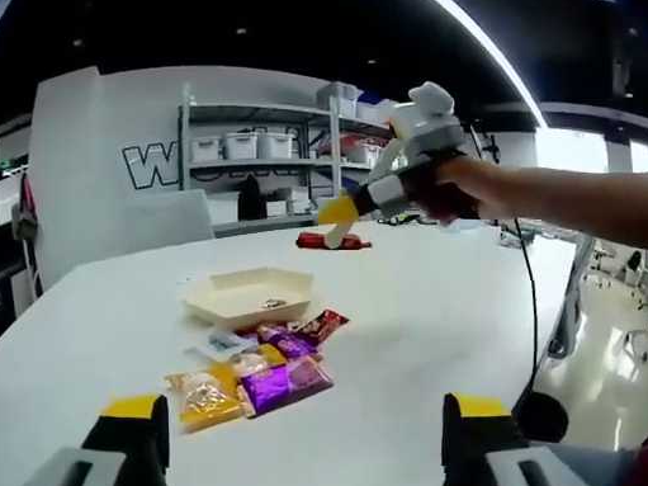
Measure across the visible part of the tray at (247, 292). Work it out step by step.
True size ≈ 20.1 cm
Edges: (186, 308), (311, 289)
Apparent size = √((311 - 186)² + (308 - 289)²) = 126 px
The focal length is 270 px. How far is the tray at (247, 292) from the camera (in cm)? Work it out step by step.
Distance from the camera = focal length × true size / apparent size = 270 × 20.1 / 126 = 43.1 cm
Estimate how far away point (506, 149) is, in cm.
374.3
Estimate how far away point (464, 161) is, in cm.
20.7
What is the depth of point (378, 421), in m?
0.192
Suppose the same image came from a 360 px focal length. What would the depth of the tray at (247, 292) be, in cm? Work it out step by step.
Distance from the camera = focal length × true size / apparent size = 360 × 20.1 / 126 = 57.4 cm
